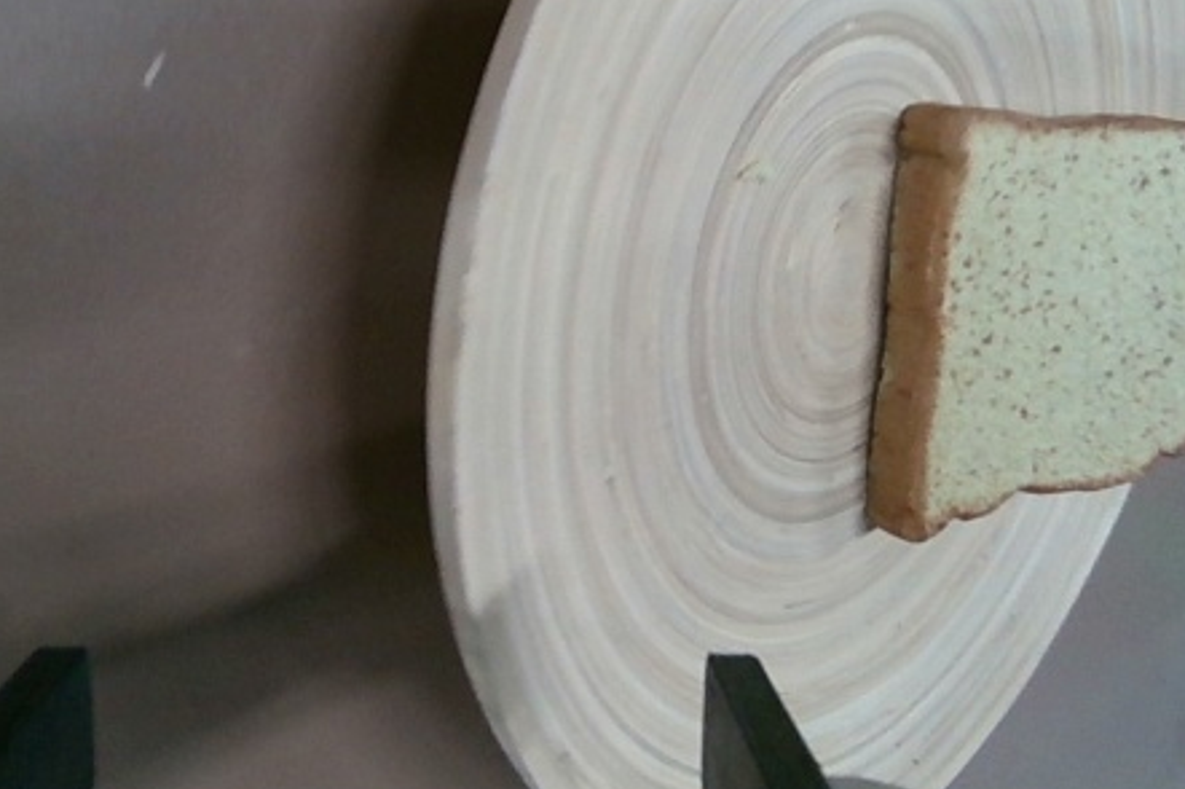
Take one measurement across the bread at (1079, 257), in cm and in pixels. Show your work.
Physical size ≈ 10.8 cm
Endpoints: (1058, 492), (1092, 115)
Size in pixels = √((1092 - 1058)² + (492 - 115)²) = 379 px
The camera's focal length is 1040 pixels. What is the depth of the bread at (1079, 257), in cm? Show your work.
Distance from the camera = focal length · physical size / size in pixels = 1040 · 10.8 / 379 = 29.6 cm
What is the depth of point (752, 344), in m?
0.239
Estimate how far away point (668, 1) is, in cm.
18.3
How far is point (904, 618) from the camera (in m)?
0.307
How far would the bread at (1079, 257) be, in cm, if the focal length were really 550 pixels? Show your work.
Distance from the camera = focal length · physical size / size in pixels = 550 · 10.8 / 379 = 15.7 cm
